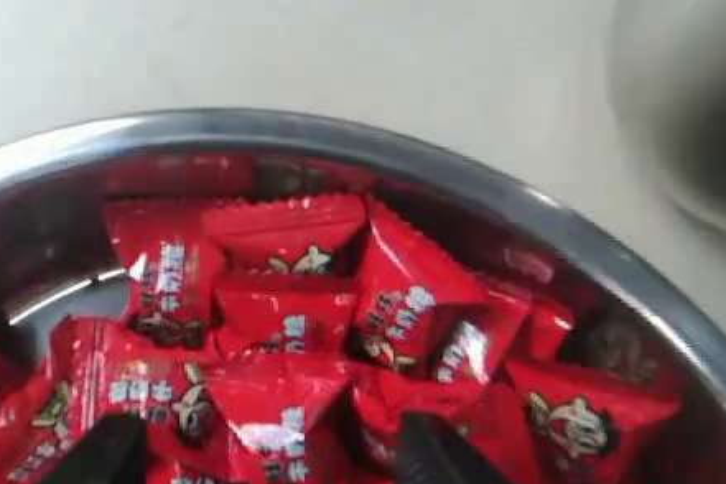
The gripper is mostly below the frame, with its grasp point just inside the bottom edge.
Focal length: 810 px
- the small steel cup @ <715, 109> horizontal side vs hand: Right
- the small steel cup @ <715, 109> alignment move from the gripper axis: 7.0cm right, then 4.8cm up
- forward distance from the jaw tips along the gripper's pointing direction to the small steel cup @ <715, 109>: 2.7cm
